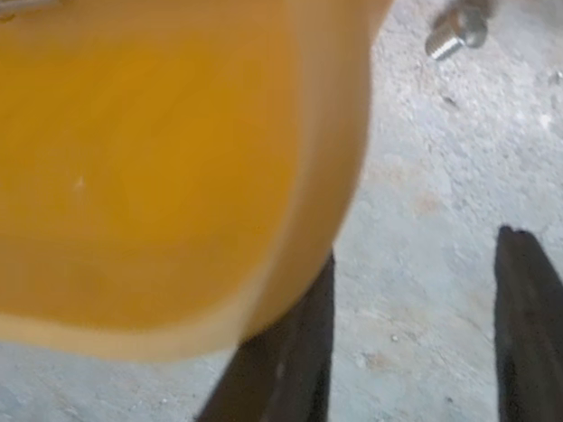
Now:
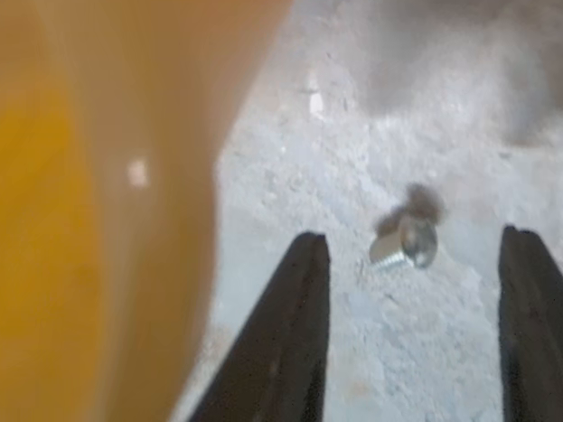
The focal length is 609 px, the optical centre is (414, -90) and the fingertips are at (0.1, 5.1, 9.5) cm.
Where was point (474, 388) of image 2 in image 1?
[538, 199]
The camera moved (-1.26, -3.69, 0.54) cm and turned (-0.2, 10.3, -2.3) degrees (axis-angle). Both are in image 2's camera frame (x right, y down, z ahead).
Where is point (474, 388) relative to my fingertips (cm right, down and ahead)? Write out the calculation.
Match in image 1: (538, 199)
Lens distortion: small
Without the rotation = (538, 199) rotated by (0.2, -10.3, 2.3) degrees = (415, 194)
Parallax in y = 194 - 388 = -194 px
Pixels from centre = 194 - (-90) = 284 px
Depth = (focal length · move down - pixels from centre · move ahead) / parallax = (609 · (-3.69) - 284 · 0.54) / (-194) = (-2247.21 - 153.36) / (-194) = -2400.57 / (-194) = 12.4 cm
Right of the camera ≈ 1.2 cm
Down from the camera ≈ 9.1 cm
From the fingertips = (right, down, depth) - fingertips = (1.2, 9.1, 12.4) - (0.1, 5.1, 9.5) = (1.1, 4.0, 2.9) cm
If I closed now, would that point be between the fingertips? no
